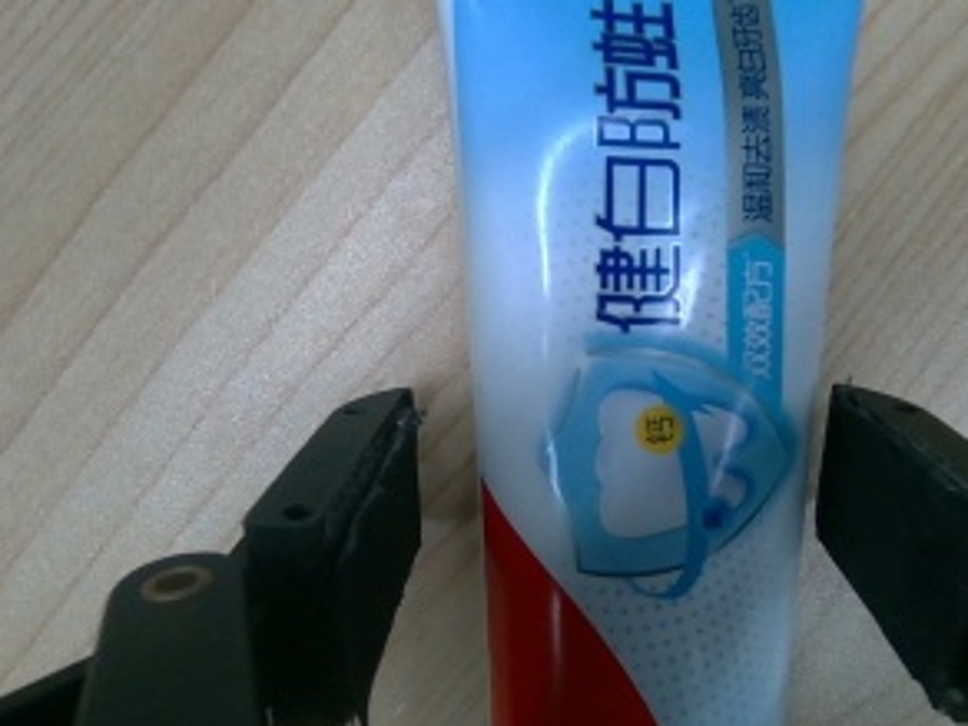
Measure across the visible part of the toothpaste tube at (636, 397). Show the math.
Real size: about 4.3 cm
Edge pixels: (475, 397), (820, 397)
Size in the image = 820 - 475 = 345 px
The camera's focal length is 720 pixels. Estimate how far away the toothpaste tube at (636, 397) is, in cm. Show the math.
Distance = focal length * real size / size in the image = 720 * 4.3 / 345 = 9.0 cm
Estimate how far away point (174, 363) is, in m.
0.107
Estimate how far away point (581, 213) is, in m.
0.086
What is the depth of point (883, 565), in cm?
8.2
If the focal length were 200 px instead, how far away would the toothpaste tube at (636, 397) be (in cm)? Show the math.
Distance = focal length * real size / size in the image = 200 * 4.3 / 345 = 2.5 cm
